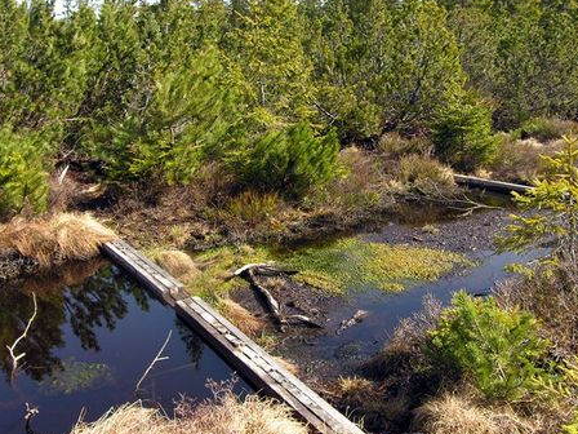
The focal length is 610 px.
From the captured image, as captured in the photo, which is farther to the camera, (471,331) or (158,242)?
(158,242)

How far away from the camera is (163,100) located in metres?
12.6

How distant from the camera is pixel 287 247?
485 inches

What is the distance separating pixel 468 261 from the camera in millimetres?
11129

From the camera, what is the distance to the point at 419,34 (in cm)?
1765

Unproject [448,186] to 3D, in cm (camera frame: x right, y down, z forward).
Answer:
(430, -82, 1629)

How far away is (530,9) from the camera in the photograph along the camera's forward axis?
3527cm

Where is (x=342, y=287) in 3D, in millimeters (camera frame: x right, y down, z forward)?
(888, 1154, 10123)

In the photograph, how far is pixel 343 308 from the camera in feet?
30.7

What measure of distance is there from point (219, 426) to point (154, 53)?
411 inches

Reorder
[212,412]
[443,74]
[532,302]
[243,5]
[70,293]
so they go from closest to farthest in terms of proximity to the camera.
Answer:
[212,412] → [532,302] → [70,293] → [443,74] → [243,5]

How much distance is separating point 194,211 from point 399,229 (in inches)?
177

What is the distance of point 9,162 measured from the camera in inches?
439

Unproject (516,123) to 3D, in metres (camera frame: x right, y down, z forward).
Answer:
(8.48, -3.48, 22.21)

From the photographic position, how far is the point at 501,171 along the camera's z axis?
1775 cm

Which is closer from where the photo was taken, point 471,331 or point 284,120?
point 471,331

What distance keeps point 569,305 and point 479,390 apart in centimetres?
240

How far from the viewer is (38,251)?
1118cm

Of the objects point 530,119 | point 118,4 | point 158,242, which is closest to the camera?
point 158,242

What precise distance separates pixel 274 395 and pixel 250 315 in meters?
2.58

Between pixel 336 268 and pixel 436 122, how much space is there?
8.15 metres

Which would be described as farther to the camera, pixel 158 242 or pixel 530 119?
pixel 530 119

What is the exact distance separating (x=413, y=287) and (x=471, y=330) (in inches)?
160
